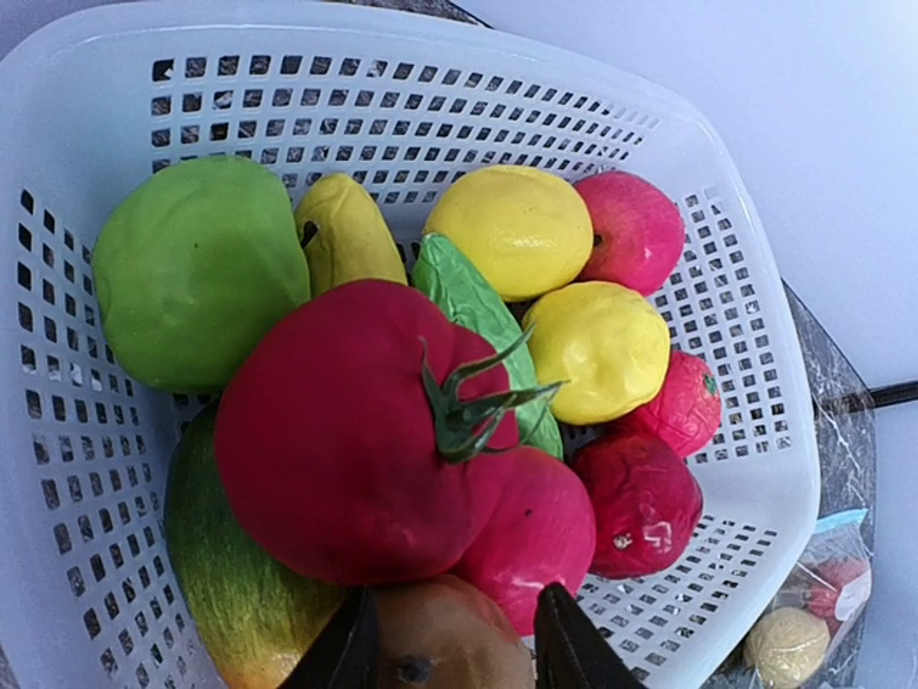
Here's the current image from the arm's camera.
Looking through the camera, the white basket at 393,99 is about 0.170 m away.
Looking through the camera, the yellow fruit at 514,218 is about 0.207 m away.
Relative to the jaws, the side-to-side position of the white basket at 393,99 is 0.023 m to the left.
The gripper, to aim squarely at the white basket at 393,99, must move in the image up.
To line the gripper up with the yellow fruit at 514,218, it needs to move 0.026 m to the right.
